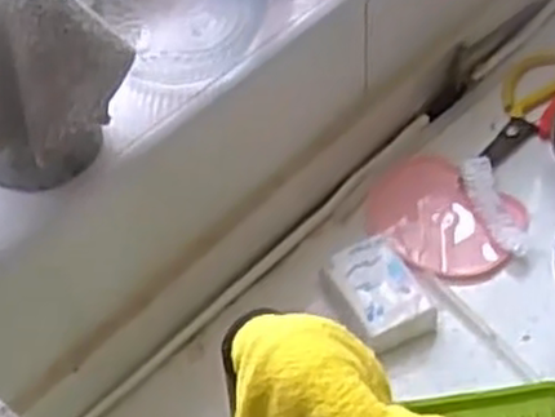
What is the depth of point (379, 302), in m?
0.654
